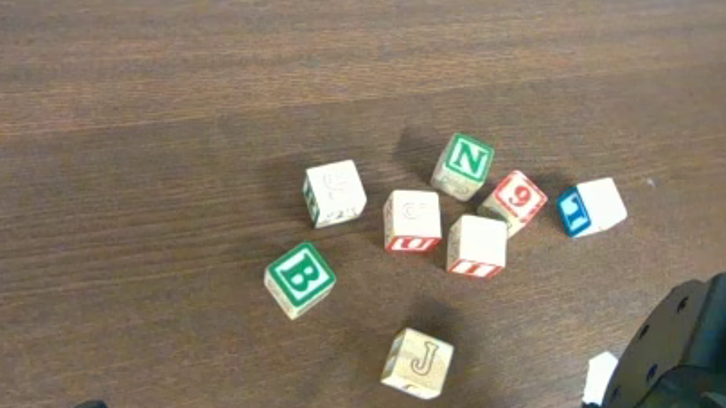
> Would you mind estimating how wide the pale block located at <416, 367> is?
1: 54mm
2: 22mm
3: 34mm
3
